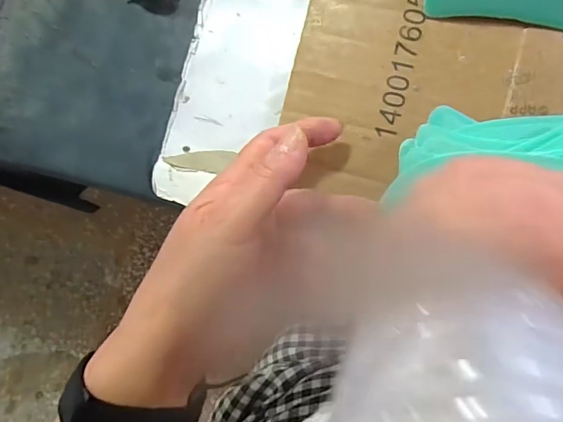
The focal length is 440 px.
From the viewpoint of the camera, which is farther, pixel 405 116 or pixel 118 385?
pixel 405 116

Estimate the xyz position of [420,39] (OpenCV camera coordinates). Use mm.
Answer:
(91, -112, 273)

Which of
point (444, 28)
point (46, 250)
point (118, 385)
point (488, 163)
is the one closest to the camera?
point (118, 385)

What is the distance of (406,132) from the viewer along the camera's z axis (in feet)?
0.900

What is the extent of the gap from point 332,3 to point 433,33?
0.069 m

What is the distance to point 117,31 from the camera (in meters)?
0.324

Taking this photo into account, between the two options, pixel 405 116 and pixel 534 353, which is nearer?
pixel 534 353

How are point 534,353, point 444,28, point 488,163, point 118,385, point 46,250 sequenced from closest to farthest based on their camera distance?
point 534,353, point 118,385, point 488,163, point 444,28, point 46,250

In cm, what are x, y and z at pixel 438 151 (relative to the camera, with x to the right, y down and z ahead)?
(9.5, -3.6, 25.1)

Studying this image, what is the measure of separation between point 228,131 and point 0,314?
98.6cm

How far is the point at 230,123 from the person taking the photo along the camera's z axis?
1.013 ft

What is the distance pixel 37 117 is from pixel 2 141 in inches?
1.29

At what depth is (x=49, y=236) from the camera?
104.0cm

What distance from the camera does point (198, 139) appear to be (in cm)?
31.3

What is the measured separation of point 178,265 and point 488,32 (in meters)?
0.235

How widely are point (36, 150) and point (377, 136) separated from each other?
0.803 feet

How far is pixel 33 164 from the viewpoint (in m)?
0.341

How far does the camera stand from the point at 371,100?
0.916 feet

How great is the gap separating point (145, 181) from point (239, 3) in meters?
0.142

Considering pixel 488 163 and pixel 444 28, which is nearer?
pixel 488 163

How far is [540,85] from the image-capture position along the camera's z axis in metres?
0.259

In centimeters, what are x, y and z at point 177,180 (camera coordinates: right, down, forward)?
(-7.2, -2.2, 31.7)

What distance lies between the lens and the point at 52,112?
0.330 metres
